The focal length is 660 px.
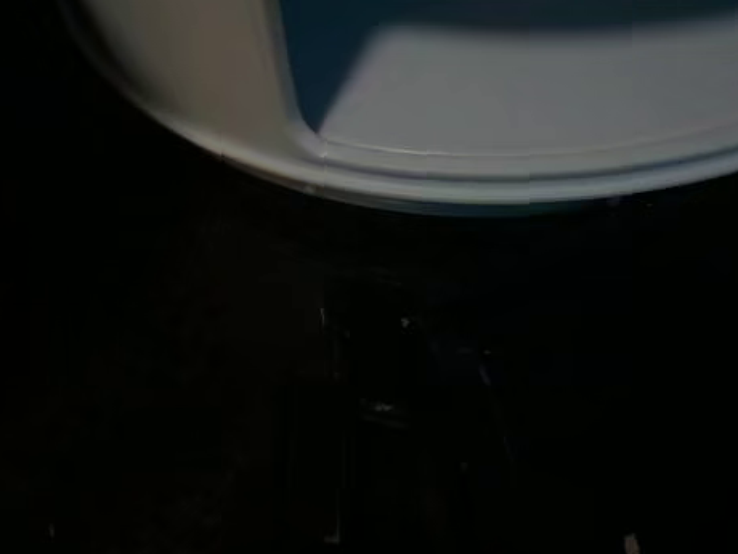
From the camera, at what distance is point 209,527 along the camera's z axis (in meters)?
0.10

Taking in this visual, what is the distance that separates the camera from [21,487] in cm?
11.6

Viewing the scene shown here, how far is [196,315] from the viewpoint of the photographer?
12.8 cm

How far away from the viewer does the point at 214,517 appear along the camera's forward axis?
0.334ft

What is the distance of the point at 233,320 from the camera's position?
0.415 feet

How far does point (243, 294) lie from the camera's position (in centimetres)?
12.9
